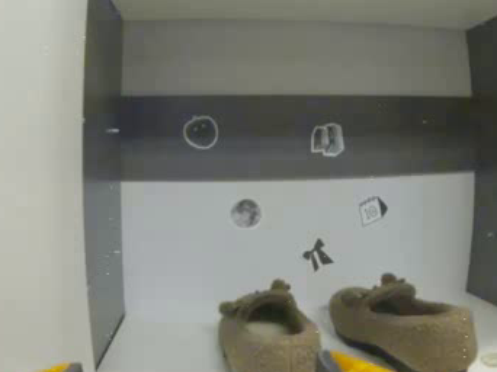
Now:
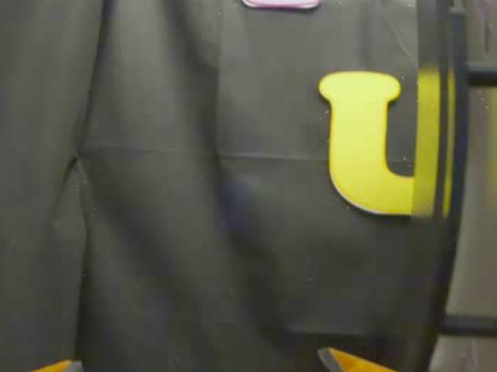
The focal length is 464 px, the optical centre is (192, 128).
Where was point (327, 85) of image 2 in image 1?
hidden
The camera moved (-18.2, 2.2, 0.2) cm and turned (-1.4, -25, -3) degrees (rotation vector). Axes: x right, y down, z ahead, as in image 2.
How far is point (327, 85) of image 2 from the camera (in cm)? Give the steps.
In image 1: hidden, so can't triangulate
Depth ≈ 102.1 cm
